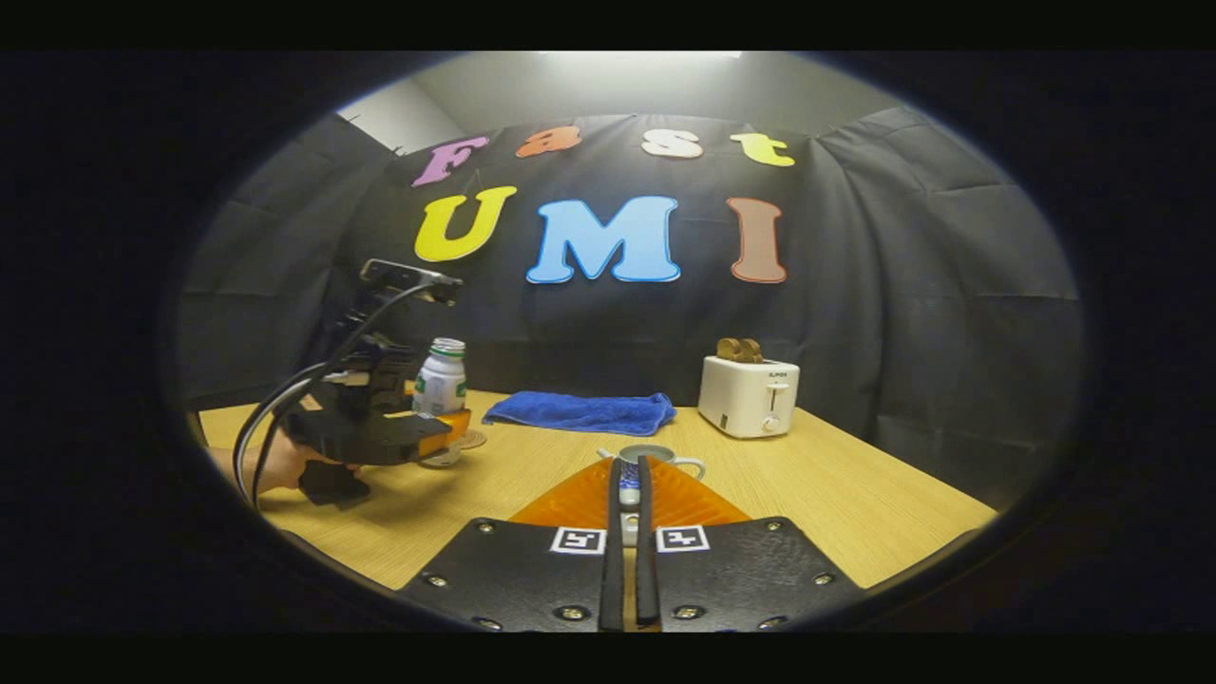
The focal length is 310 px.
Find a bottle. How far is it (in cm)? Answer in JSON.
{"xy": [441, 373], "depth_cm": 28.8}
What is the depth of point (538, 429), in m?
0.527
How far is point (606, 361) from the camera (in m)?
0.711
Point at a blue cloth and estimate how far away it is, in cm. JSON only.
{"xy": [597, 414], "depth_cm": 55.2}
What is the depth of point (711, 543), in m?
0.067
